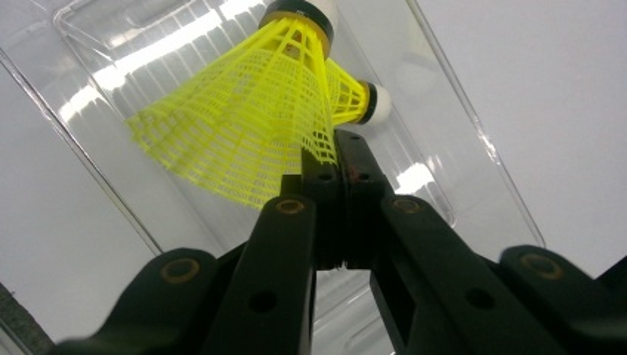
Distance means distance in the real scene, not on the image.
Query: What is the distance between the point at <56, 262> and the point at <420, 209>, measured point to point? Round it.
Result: About 22 centimeters apart.
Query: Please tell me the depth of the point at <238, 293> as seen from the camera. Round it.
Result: Depth: 5 centimeters.
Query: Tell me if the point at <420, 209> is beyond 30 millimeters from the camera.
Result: Yes
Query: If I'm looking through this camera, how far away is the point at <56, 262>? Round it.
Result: I'd say 20 centimeters.
